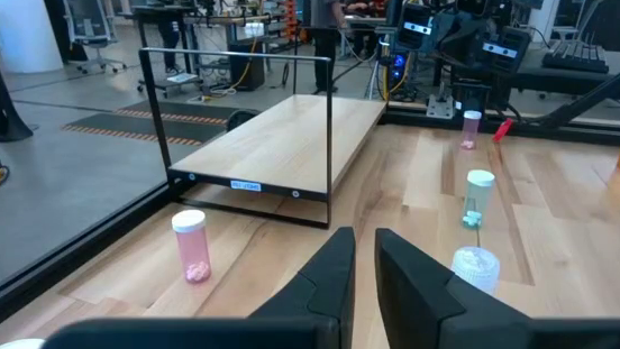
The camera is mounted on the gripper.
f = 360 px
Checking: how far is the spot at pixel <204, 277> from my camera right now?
That's 0.334 meters.
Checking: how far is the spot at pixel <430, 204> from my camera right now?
That's 0.446 meters.
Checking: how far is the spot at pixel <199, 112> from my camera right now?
That's 2.481 meters.
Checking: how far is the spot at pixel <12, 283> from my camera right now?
That's 0.296 meters.
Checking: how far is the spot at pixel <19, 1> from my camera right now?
That's 3.253 meters.
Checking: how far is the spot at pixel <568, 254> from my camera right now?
That's 0.361 meters.
